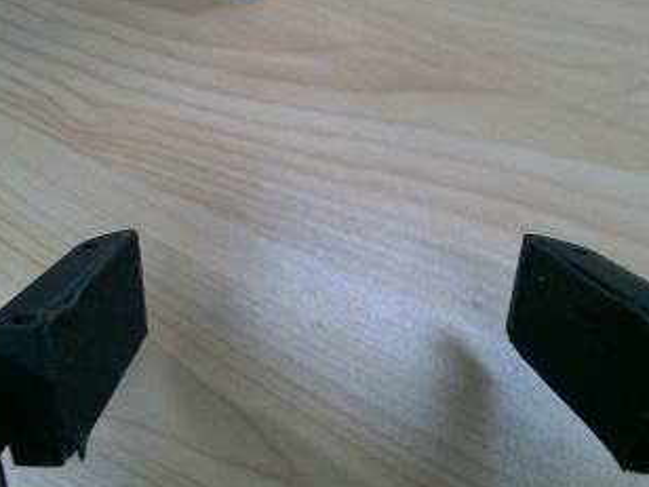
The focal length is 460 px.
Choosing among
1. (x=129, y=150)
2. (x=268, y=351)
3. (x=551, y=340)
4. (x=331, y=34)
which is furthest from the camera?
(x=331, y=34)

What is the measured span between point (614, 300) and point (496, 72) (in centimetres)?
11.3

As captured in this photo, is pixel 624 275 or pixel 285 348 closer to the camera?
pixel 624 275

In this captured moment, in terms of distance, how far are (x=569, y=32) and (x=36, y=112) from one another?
191 millimetres

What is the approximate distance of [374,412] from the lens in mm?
106

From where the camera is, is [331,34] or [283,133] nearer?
[283,133]

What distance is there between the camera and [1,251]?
11.7 centimetres

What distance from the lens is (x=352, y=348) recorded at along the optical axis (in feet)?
0.37

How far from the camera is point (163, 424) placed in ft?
0.33

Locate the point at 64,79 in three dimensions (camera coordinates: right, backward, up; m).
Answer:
(-0.089, -0.149, 0.056)

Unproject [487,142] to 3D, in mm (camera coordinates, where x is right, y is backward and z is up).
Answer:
(51, -148, 32)

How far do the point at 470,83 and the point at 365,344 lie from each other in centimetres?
10.0

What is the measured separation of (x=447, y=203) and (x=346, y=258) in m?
0.04

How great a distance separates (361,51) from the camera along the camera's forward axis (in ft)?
0.54

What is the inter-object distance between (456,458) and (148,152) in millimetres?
117

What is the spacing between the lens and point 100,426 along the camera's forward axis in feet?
0.32

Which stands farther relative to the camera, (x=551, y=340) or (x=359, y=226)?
(x=359, y=226)

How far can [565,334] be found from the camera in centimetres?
8.5

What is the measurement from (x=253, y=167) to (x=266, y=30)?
2.51 inches

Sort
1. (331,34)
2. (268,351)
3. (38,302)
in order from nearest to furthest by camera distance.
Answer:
1. (38,302)
2. (268,351)
3. (331,34)

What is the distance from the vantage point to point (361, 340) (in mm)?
113

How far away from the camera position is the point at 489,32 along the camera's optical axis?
173 mm

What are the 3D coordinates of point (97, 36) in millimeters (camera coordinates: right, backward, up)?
(-83, -161, 76)
